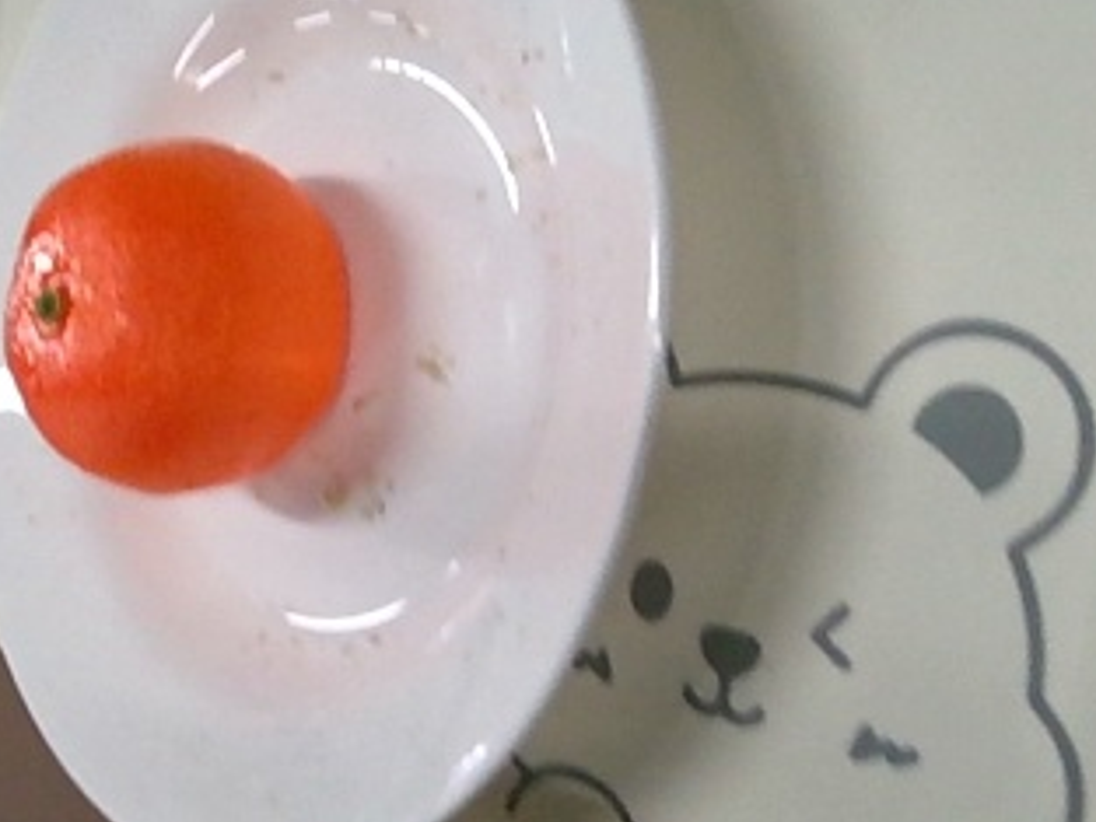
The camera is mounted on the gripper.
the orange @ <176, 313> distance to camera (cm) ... 25.8
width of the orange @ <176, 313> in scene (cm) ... 7.0
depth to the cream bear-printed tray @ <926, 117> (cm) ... 21.0
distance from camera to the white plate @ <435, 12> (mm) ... 265
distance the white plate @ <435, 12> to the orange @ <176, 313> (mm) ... 78
